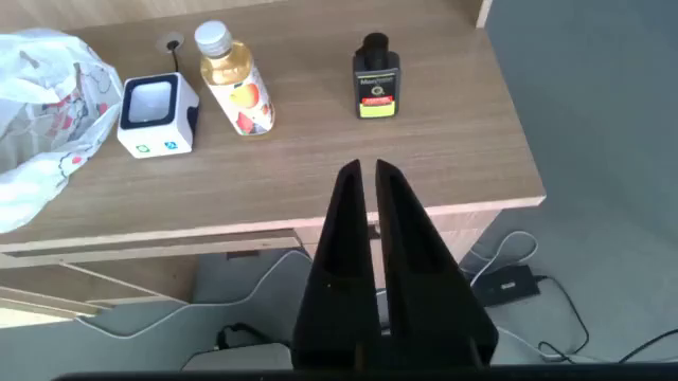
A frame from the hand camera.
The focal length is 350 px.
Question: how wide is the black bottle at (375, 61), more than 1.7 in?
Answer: Yes

